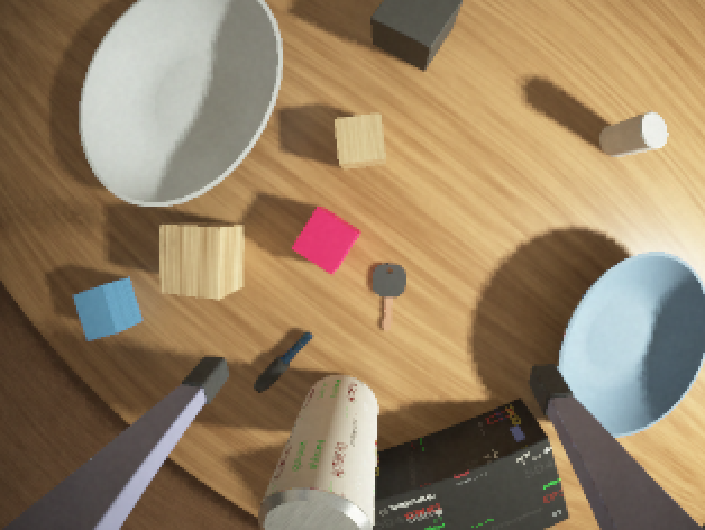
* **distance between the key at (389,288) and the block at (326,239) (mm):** 58
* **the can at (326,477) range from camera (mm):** 157
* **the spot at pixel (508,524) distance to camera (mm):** 219
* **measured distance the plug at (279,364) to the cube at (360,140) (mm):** 160
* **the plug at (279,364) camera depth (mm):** 267
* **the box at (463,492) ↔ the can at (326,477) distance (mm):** 115
